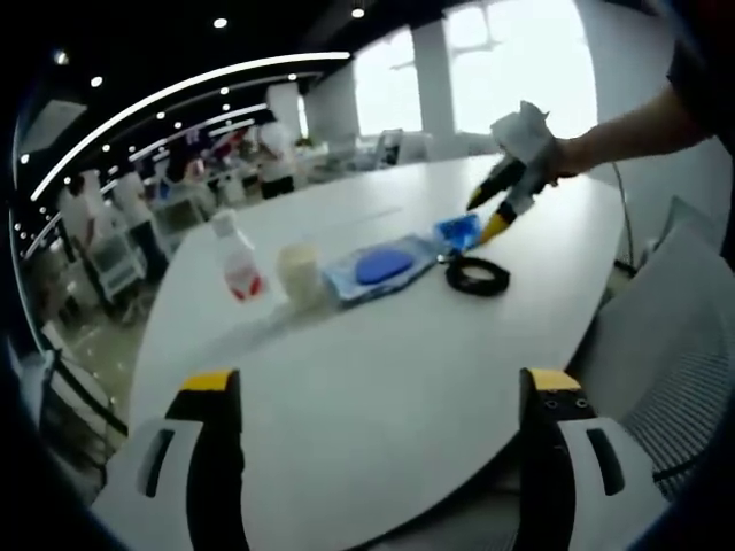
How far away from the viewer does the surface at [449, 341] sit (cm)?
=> I'd say 28.2 cm.
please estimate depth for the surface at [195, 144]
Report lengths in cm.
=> It's about 207.4 cm away.
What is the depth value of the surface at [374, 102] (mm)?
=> Close to 3443 mm.
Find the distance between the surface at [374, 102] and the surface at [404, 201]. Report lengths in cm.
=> Roughly 377.4 cm in a straight line.
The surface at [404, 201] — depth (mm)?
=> About 754 mm.
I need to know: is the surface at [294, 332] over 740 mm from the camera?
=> no
